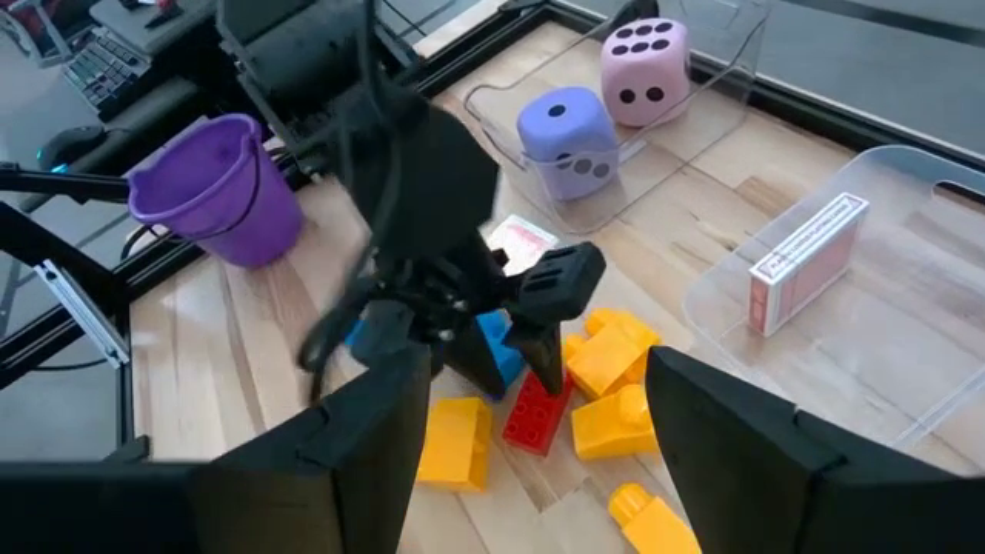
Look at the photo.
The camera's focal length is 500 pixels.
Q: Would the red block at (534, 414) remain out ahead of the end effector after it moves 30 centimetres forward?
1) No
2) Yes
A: 1
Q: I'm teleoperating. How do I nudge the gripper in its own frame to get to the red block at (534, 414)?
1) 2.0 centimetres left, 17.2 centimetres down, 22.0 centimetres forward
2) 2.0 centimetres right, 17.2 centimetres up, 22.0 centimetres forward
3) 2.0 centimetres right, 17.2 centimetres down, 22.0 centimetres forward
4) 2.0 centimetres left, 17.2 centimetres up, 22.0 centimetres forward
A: 3
